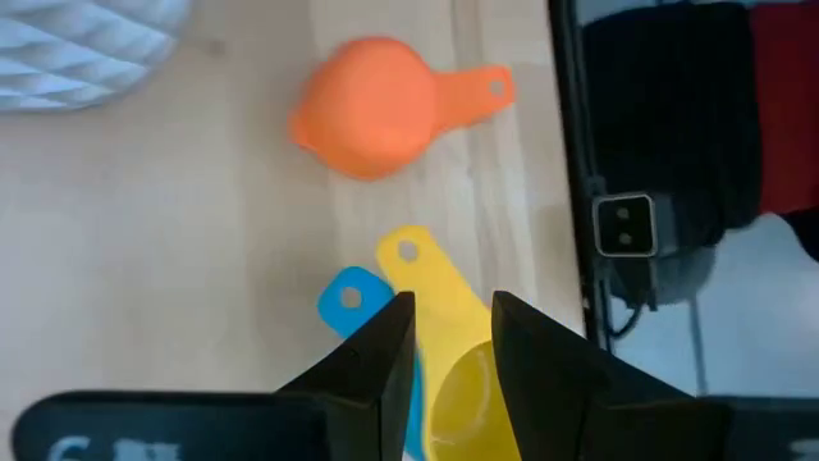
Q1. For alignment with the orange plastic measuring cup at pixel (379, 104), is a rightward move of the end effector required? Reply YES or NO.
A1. NO

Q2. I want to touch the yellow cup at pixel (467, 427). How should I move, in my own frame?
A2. right 2.0 cm / down 12.3 cm / forward 8.3 cm

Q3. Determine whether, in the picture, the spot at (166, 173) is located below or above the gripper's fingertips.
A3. above

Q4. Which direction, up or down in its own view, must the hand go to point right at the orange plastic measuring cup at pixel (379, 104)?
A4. up

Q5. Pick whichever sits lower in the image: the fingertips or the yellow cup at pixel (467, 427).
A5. the yellow cup at pixel (467, 427)

